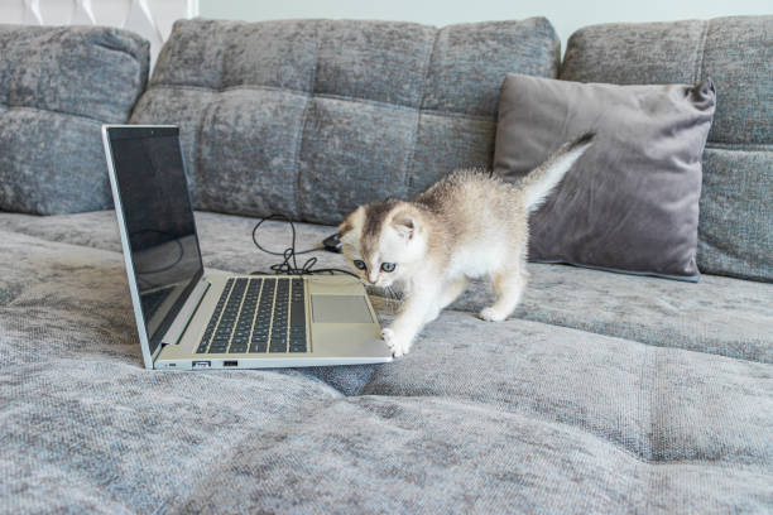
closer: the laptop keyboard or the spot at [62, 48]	the laptop keyboard
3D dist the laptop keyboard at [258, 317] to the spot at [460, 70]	633 mm
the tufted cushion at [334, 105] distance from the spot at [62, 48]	549 mm
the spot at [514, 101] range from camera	1043 mm
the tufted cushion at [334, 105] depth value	1199 mm
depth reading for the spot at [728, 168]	991 mm
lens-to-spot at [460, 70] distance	1146 mm
